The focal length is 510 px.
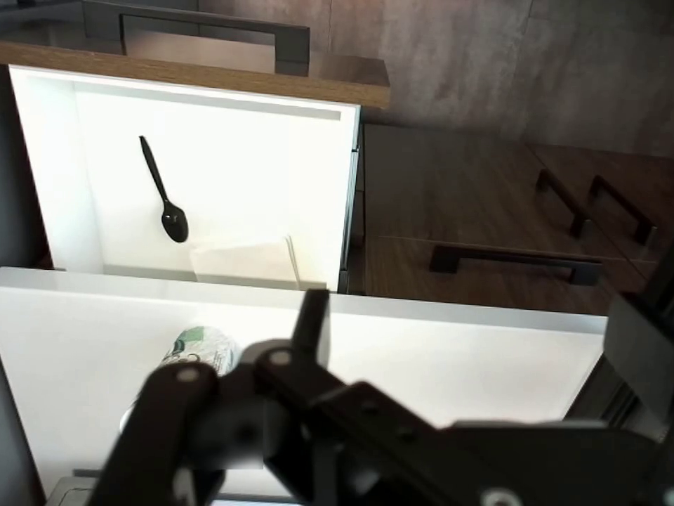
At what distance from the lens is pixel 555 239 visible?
991 mm

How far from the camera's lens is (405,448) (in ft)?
0.26

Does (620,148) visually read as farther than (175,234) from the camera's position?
Yes

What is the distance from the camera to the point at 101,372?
1.951 feet

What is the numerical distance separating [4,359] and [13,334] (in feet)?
0.13

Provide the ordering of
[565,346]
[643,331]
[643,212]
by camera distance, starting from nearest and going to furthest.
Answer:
1. [643,331]
2. [565,346]
3. [643,212]

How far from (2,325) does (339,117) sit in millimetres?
423

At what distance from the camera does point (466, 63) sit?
137.5 cm

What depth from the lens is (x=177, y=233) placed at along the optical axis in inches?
26.17

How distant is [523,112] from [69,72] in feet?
4.06

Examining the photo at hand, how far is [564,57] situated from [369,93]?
109.2 centimetres

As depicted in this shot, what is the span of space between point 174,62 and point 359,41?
98.3cm

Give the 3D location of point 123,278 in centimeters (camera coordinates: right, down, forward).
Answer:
(-23.1, 2.8, 57.7)

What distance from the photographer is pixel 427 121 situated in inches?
57.36

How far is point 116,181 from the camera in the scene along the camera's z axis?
2.105 feet

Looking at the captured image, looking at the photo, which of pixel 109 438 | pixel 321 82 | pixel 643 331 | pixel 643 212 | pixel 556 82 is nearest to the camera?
pixel 643 331

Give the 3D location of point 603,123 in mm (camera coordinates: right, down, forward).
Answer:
(766, -373, 1435)

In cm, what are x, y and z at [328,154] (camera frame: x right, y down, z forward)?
(-1.0, -11.6, 61.1)

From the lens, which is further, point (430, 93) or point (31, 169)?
point (430, 93)

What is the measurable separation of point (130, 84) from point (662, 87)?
144.0 cm

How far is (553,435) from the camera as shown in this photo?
0.298 feet

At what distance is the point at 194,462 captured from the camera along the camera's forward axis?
8.9cm

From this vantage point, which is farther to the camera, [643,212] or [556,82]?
[556,82]
